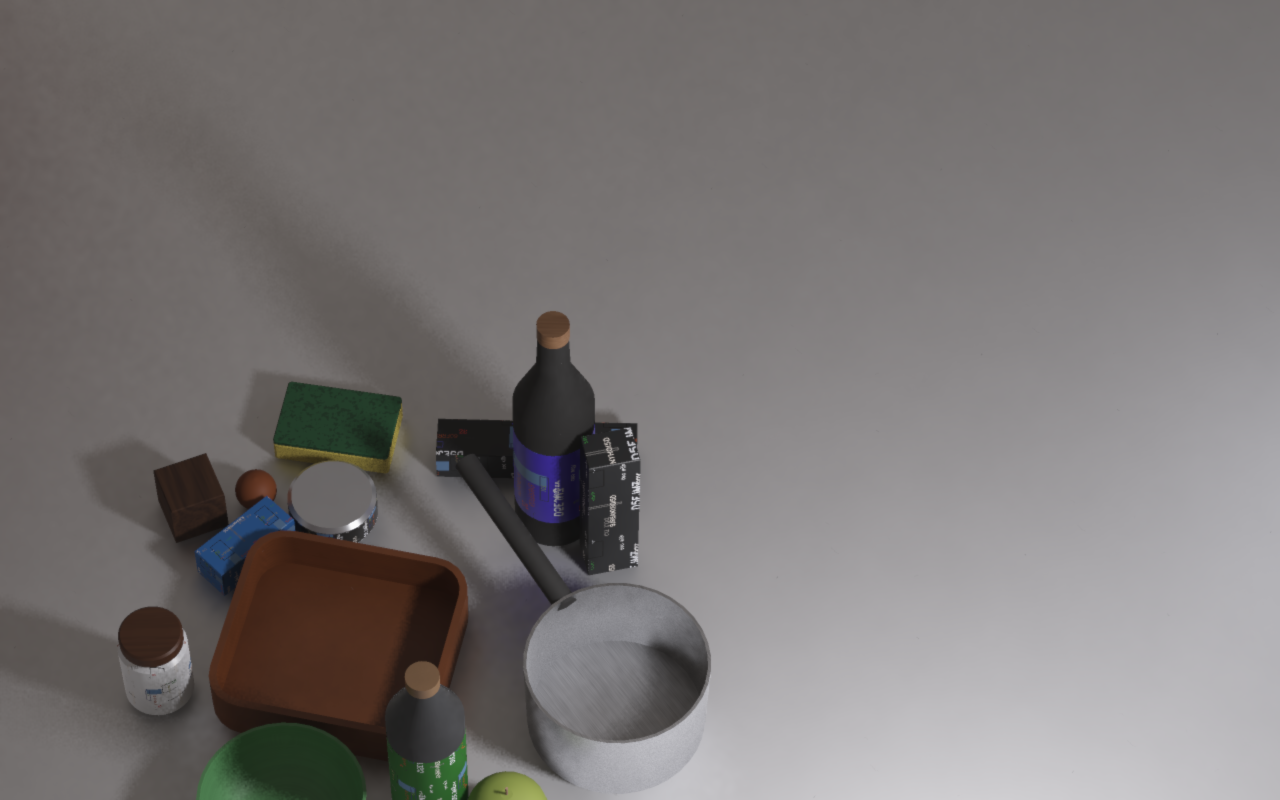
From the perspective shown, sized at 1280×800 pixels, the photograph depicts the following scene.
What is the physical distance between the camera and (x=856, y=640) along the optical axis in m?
3.310

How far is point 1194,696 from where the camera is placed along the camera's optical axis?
3280 millimetres

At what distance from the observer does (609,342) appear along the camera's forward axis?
3510 mm

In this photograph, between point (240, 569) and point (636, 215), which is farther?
point (636, 215)

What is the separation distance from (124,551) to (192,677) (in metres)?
0.173

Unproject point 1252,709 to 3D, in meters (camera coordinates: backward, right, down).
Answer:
(-3.272, 0.569, 0.287)

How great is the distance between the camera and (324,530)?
333.4cm

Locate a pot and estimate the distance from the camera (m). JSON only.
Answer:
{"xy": [605, 669], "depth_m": 3.282}

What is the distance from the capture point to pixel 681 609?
3217 mm

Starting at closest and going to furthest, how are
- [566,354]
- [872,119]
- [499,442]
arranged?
1. [566,354]
2. [499,442]
3. [872,119]

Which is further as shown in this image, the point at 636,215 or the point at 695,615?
the point at 636,215

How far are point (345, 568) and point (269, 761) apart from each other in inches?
8.77

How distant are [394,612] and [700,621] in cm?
28.8

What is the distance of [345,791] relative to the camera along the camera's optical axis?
3.183 m

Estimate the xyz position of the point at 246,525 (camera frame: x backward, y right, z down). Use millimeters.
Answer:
(-3332, -372, 119)

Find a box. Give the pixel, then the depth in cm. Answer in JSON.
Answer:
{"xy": [237, 543], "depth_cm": 332.0}

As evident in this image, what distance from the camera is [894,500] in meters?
3.404

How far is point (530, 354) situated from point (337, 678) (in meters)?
0.416

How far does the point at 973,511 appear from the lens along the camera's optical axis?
3.398 metres
